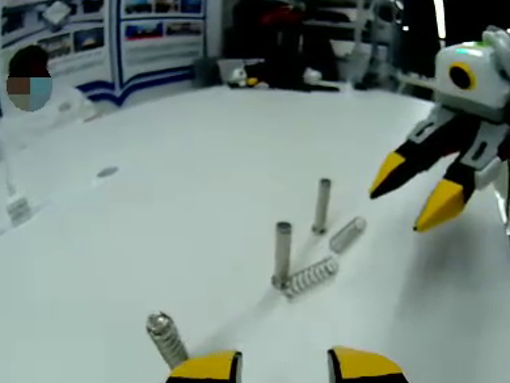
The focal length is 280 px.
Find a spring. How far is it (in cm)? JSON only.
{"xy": [320, 272], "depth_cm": 23.0}
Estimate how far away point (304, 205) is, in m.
0.330
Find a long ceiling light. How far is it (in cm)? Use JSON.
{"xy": [439, 9], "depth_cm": 332.8}
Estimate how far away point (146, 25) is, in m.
1.671
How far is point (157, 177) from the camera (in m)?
0.384
